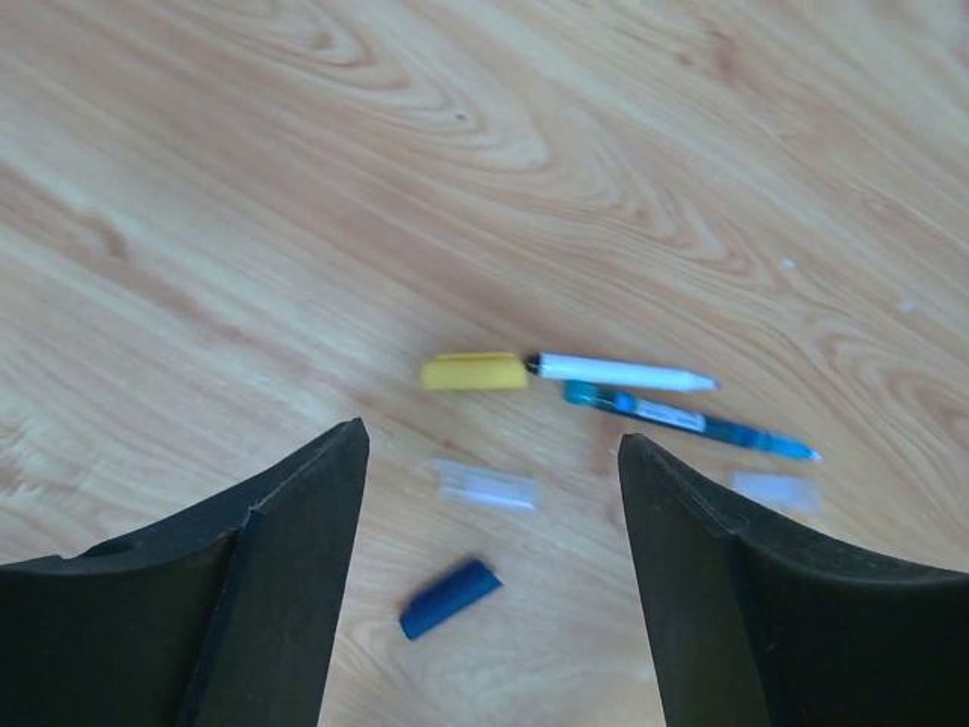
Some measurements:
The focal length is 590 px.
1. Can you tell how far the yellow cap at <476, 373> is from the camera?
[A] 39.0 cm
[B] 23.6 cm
B
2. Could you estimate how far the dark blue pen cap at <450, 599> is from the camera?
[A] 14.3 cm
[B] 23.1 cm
B
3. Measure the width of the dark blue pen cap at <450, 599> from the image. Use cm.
1.5 cm
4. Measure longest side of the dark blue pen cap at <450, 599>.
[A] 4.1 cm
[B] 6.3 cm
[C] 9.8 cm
A
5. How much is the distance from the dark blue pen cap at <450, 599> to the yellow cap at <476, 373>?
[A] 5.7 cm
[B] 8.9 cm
B
